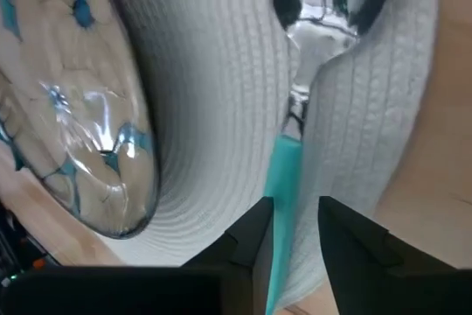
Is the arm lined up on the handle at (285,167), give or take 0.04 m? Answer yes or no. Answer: yes
